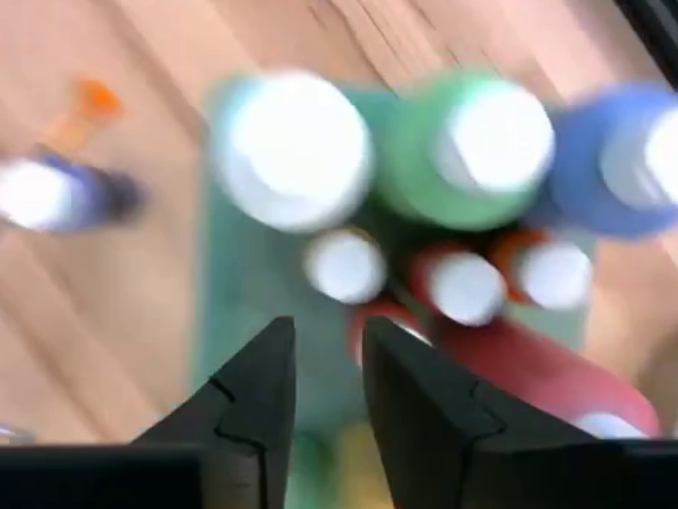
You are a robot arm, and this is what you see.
Q: Someone says the purple paint bottle near (657, 152) is farther from the camera than the red bottle near (508, 355). Are they right?
A: No.
Q: Is the claim 'the purple paint bottle near (657, 152) is nearer the camera than the red bottle near (508, 355)' false?
A: No.
Q: Suppose the purple paint bottle near (657, 152) stays put and the gripper edges right from the camera's view. Does the gap between them shrink?
A: Yes.
Q: Which way should the red bottle near (508, 355) slide to get farther from the centre of the photo, right or left?
A: Right.
Q: If this picture were projected onto a screen, which side would the red bottle near (508, 355) be on for the audience in front: right or left?
A: Right.
